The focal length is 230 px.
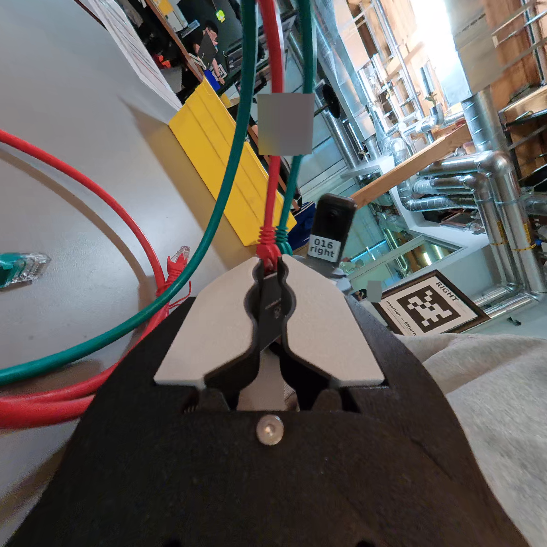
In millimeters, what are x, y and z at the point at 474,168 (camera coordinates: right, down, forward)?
(1921, -1006, 2194)

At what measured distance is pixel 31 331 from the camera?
0.096 meters

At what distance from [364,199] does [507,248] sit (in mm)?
1552

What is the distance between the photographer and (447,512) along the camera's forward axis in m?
0.039

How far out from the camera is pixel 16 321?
94 mm

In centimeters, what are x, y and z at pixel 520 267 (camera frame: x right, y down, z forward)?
(254.9, -5.7, 236.7)

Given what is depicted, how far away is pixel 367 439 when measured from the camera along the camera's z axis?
1.90 inches

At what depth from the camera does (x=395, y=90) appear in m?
3.937

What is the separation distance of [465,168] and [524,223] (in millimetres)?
730

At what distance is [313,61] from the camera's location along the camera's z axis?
0.106 metres

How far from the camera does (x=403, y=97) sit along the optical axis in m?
3.916

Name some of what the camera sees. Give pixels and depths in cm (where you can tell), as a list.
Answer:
- small black box-shaped switch (271, 310): 14.7 cm
- green ethernet cord (282, 240)
- red ethernet cord (267, 248)

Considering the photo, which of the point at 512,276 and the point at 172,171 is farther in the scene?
the point at 512,276

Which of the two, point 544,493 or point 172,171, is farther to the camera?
point 172,171

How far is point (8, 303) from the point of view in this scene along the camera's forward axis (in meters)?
0.094

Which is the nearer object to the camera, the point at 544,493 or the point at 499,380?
the point at 544,493

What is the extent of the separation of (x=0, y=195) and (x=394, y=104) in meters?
4.993

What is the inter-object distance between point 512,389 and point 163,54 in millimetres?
3939
